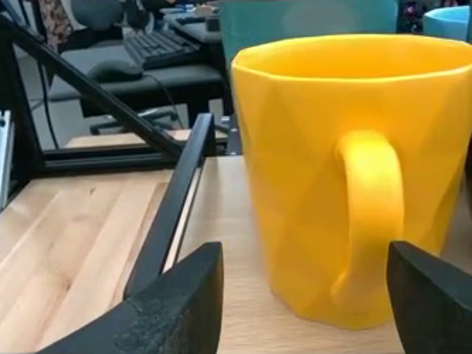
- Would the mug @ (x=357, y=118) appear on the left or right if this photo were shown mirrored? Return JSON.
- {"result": "left"}
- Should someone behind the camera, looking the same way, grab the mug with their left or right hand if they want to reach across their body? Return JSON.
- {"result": "left"}
